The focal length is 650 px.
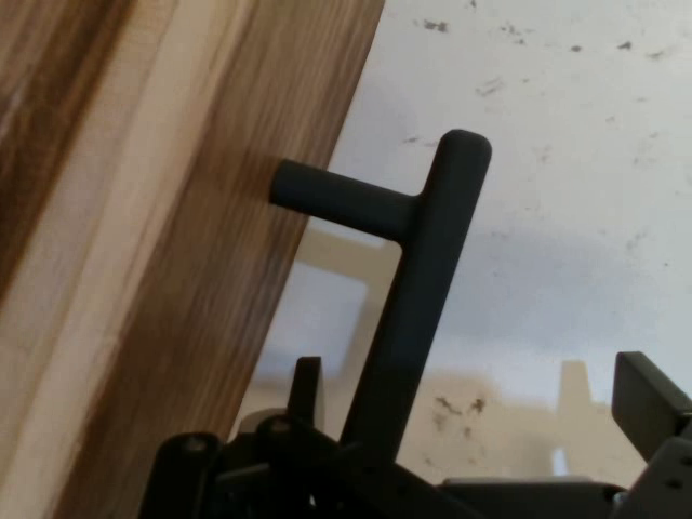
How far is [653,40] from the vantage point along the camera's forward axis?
9.80 inches

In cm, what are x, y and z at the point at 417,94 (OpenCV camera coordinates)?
(2.8, -6.4, 25.6)

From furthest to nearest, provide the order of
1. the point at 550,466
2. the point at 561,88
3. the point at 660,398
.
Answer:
the point at 561,88
the point at 550,466
the point at 660,398

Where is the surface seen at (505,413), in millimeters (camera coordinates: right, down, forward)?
(55, 53, 226)

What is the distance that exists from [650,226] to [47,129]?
19.9cm

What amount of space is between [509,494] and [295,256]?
0.503 feet

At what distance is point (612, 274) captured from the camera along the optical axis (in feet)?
0.76

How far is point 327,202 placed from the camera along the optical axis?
178 millimetres

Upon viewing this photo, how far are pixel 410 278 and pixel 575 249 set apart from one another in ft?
0.30

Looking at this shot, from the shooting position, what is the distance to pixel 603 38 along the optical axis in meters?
0.25

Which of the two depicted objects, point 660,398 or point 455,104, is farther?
point 455,104

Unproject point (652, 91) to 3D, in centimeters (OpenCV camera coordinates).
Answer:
(11.3, -6.2, 24.5)

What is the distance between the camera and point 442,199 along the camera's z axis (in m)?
0.17

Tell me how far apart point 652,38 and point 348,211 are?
15.3 centimetres

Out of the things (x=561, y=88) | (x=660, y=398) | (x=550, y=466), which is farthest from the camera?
(x=561, y=88)

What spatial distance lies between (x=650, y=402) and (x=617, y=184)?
4.40 inches

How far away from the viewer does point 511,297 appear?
23.4 cm

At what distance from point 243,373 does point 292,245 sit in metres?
0.05

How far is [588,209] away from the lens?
0.24 metres

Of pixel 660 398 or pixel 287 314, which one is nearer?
pixel 660 398

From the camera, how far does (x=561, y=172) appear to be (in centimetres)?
24.2

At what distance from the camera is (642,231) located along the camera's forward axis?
0.766ft

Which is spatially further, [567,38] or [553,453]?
[567,38]
